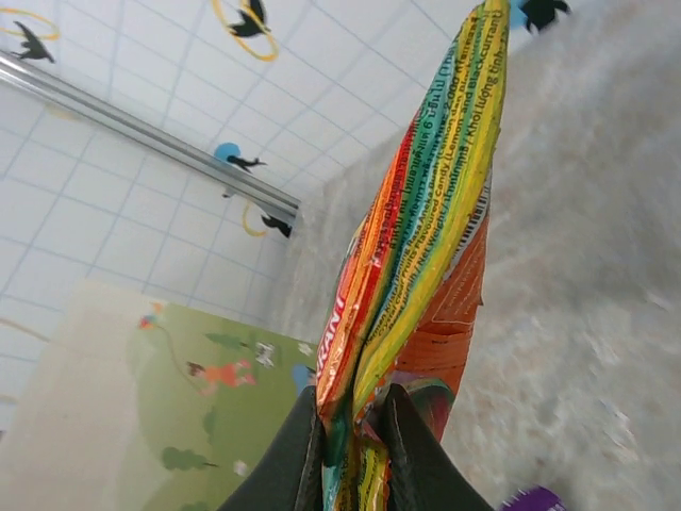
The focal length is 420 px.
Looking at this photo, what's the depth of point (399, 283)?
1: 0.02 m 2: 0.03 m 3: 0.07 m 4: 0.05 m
3

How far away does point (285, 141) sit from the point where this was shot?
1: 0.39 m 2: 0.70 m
2

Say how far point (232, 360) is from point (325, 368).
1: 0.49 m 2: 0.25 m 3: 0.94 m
2

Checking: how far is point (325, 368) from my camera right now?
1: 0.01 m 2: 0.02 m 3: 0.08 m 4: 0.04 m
3

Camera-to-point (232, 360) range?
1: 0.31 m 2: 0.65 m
1

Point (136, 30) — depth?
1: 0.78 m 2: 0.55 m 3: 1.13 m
2

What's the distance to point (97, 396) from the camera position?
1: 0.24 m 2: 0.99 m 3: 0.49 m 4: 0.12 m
1

